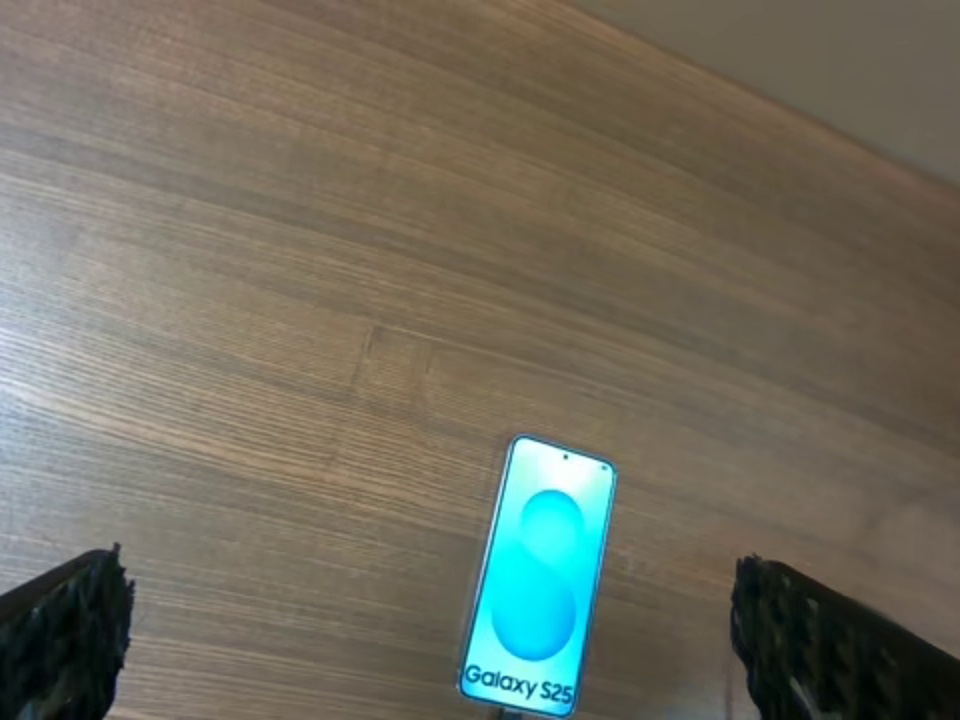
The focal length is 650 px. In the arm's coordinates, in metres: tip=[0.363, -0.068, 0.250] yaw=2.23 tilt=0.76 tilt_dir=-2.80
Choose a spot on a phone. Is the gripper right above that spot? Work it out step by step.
Phone: at (547, 541)
Where the gripper would land: (297, 545)
Offset right in the picture ≈ 0.141 m
Offset up in the picture ≈ 0.003 m
Picture right, in the arm's axes = (cos(yaw), sin(yaw)) = (cos(2.23), sin(2.23)) = (-0.612, 0.790)
Picture up, in the arm's axes = (-sin(yaw), cos(yaw)) = (-0.790, -0.612)
Move = offset right × picture right + offset up × picture up = 0.141 × (-0.612, 0.790) + 0.003 × (-0.790, -0.612) = (-0.089, 0.110) m
Goal = tip + move = (0.363, -0.068) + (-0.089, 0.110) = (0.274, 0.042) m
Distance to move = √((-0.089)² + 0.110²) = 0.141 m
Lined up (within 0.02 m)? 0.141 ≥ 0.02, so no
